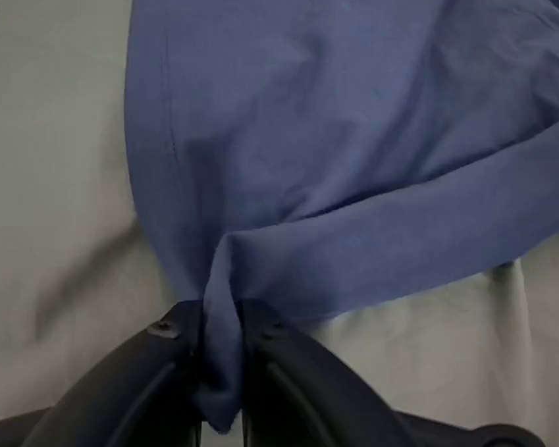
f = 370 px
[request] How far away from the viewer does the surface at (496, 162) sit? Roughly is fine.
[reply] Roughly 18 cm.
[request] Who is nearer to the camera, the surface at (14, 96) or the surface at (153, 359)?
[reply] The surface at (153, 359).
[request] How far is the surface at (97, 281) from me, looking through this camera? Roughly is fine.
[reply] Roughly 13 cm.
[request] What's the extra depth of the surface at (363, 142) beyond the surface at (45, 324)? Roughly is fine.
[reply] Roughly 5 cm.
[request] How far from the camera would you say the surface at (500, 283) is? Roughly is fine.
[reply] Roughly 18 cm.
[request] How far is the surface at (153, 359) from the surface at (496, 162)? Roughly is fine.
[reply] Roughly 18 cm.
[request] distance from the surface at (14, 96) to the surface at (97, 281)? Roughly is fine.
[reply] Roughly 10 cm.
